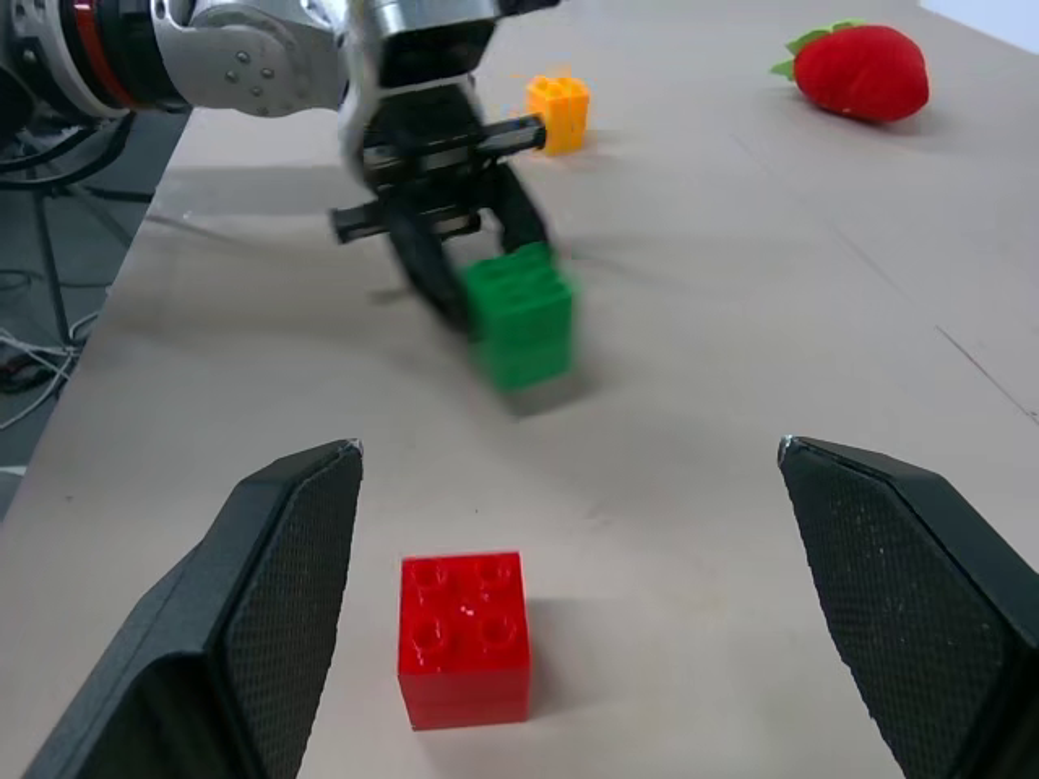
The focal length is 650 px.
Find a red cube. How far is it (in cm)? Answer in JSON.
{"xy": [466, 638], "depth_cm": 14.7}
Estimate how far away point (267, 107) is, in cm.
29.5
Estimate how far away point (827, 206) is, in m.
0.374
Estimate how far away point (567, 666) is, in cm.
17.9
